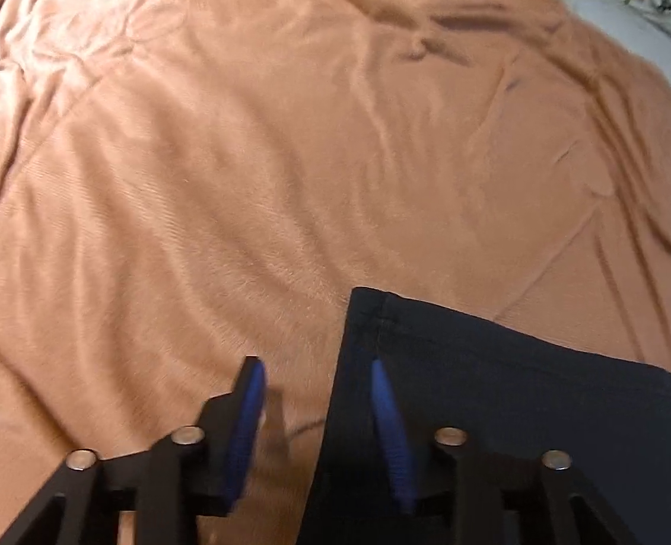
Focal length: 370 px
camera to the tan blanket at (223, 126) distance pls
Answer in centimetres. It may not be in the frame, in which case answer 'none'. 20.0 cm
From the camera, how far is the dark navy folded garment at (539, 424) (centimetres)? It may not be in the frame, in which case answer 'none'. 14.4 cm
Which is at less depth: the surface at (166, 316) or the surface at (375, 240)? the surface at (166, 316)
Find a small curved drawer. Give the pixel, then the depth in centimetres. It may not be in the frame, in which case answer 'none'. none
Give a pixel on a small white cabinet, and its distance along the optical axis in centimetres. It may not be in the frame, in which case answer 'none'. none
